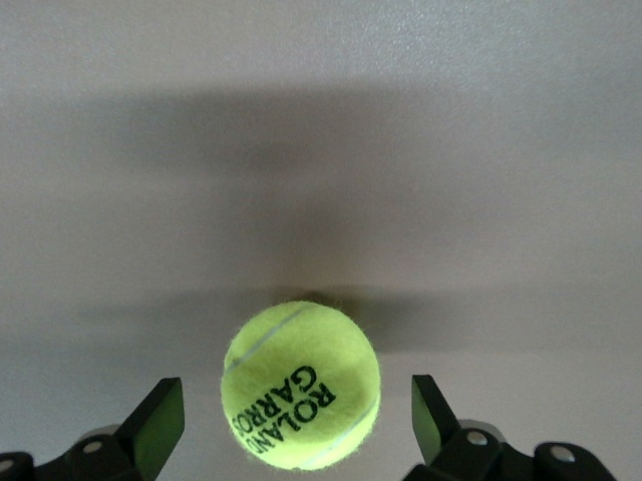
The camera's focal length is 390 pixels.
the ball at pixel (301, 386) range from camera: 14 cm
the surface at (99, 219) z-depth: 18 cm
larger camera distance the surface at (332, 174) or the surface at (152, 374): the surface at (152, 374)
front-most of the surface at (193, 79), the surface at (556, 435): the surface at (193, 79)
